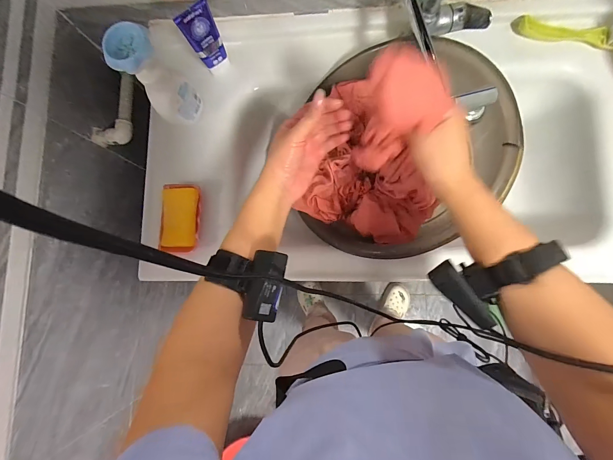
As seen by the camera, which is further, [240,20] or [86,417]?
[86,417]

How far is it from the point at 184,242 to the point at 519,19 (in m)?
0.722

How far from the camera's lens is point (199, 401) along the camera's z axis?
0.857ft

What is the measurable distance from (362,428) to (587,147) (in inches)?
25.42

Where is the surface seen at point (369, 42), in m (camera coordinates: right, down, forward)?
(0.122, -0.361, 0.588)

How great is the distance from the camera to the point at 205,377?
274 millimetres

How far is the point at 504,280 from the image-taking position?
283 mm

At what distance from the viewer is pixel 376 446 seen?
0.718 feet

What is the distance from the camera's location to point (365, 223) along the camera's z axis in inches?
21.68

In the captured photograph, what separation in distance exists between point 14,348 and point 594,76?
110.4cm

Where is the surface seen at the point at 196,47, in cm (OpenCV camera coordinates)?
(-18.9, -31.5, 52.6)

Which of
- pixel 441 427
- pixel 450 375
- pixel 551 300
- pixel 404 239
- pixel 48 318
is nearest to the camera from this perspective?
pixel 441 427

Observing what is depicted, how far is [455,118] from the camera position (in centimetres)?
31.4

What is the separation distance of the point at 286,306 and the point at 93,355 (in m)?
0.794

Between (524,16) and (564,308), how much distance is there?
0.555 metres

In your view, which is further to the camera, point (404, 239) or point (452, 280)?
point (404, 239)

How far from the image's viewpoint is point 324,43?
0.582m

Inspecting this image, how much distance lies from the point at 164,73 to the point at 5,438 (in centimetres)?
64.1

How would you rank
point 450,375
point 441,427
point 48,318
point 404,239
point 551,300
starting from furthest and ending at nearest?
point 48,318 → point 404,239 → point 450,375 → point 551,300 → point 441,427

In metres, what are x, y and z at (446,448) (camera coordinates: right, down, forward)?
(0.100, 0.156, 0.218)

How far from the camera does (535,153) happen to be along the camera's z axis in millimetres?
616

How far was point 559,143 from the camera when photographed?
0.585 m

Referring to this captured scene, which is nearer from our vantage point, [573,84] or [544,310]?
[544,310]
